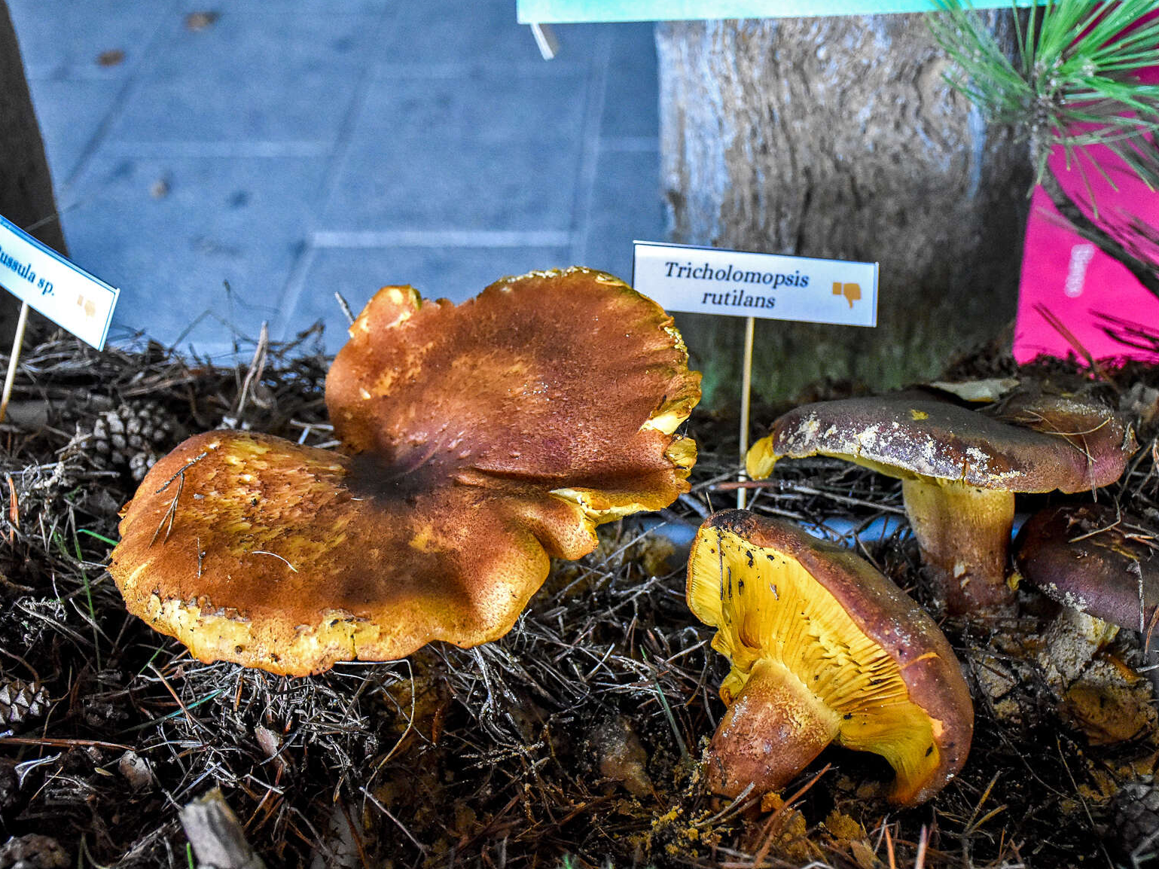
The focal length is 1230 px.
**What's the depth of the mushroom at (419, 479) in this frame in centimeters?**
35.0

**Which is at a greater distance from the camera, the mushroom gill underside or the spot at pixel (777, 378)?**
spot at pixel (777, 378)

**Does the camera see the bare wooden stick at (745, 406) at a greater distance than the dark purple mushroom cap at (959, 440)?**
Yep

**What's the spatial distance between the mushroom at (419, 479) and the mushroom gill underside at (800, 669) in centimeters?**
11.9

